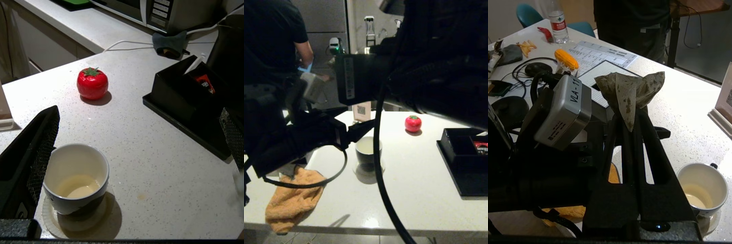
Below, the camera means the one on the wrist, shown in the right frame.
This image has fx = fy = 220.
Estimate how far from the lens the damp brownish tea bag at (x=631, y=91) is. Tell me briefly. I'd say 11.3 centimetres.
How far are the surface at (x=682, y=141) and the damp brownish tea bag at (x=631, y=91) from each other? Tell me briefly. ~49.5 centimetres
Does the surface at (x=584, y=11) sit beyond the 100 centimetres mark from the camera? Yep.
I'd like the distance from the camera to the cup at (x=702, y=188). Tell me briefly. That's 43.6 centimetres.
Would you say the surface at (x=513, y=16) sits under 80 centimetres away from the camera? Nope.
